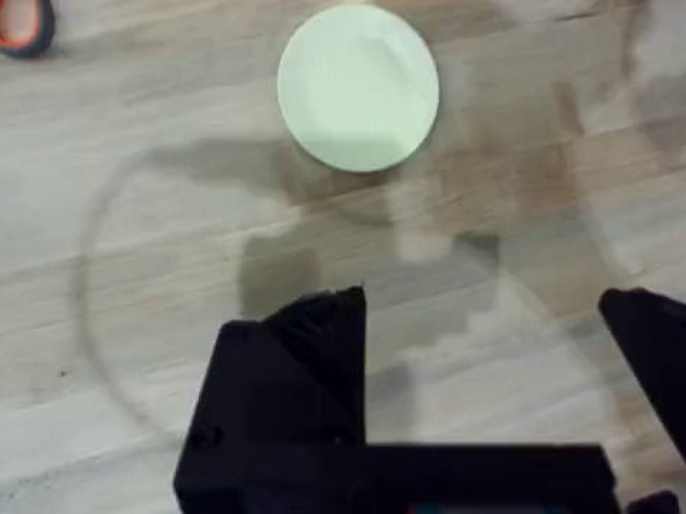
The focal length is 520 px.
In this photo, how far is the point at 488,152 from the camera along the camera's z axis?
0.392m

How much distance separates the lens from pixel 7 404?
364mm

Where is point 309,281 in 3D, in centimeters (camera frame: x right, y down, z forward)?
(-2.4, 1.8, 38.3)

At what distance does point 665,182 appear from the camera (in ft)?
1.361

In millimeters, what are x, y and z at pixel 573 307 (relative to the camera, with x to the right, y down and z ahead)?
(188, 41, 415)

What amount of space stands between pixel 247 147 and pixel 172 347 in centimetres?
15.1

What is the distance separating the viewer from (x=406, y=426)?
0.406m

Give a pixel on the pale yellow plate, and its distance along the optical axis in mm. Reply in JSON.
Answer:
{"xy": [358, 87], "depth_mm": 370}

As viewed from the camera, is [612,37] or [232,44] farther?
[612,37]

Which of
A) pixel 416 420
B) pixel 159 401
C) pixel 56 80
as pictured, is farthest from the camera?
pixel 416 420

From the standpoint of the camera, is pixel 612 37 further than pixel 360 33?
Yes

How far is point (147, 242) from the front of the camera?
1.198 feet

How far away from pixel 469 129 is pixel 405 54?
0.236ft

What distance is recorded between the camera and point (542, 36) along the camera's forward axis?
389 mm

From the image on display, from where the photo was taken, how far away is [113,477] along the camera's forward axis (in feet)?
1.246

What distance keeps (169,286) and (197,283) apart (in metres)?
0.019

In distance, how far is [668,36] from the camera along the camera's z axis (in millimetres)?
403

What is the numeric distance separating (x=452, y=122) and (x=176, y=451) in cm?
31.6
